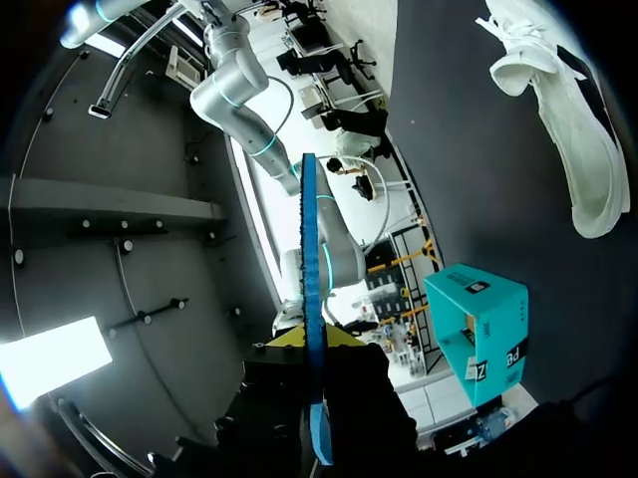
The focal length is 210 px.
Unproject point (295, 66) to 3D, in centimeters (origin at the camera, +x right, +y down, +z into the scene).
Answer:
(-31.5, -263.0, 226.6)

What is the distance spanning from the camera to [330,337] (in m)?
0.090

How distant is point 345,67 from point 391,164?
5.245ft

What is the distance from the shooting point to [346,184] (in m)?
3.073

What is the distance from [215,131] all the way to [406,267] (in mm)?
4109

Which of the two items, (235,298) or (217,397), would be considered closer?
(217,397)

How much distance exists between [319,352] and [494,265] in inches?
21.77

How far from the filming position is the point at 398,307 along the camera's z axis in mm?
2662

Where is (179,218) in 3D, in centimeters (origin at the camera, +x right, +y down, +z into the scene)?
(-174.6, -33.0, 226.4)

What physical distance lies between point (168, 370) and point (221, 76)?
8.210 feet

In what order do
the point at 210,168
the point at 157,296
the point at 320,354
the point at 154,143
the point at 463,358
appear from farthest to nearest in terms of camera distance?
the point at 210,168
the point at 154,143
the point at 157,296
the point at 463,358
the point at 320,354

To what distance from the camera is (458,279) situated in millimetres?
505

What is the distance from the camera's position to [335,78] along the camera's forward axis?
100.13 inches

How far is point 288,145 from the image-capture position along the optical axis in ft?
10.905

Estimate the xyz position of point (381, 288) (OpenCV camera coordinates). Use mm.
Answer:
(887, 606, 2773)

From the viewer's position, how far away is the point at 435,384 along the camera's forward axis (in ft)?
7.471

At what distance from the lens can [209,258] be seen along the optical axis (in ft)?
9.852

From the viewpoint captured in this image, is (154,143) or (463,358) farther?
(154,143)

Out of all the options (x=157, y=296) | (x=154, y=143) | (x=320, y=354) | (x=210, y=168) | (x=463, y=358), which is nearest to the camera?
(x=320, y=354)

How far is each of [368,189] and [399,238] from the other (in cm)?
88.6

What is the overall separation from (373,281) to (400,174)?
161.7 centimetres

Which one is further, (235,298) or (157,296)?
(235,298)

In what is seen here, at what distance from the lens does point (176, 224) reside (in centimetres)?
234.1
